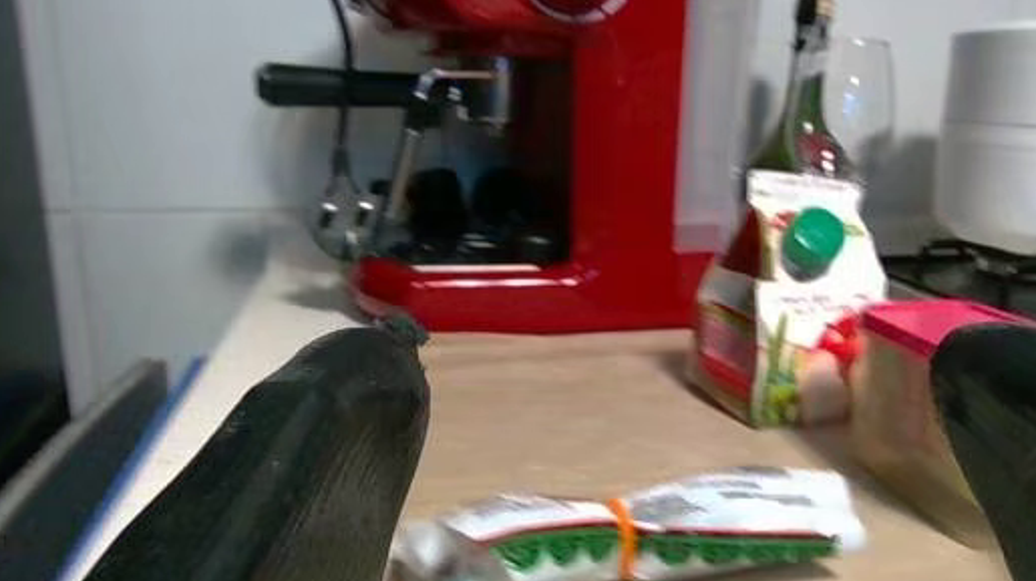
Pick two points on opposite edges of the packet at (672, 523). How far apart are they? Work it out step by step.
Actual size: about 13.7 cm
Edge pixels: (408, 578), (845, 488)
Size in pixels = sqrt((845 - 408)^2 + (578 - 488)^2) = 446 px
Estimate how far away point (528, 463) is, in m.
0.335
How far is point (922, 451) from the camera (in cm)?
30.2
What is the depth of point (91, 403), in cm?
56.1
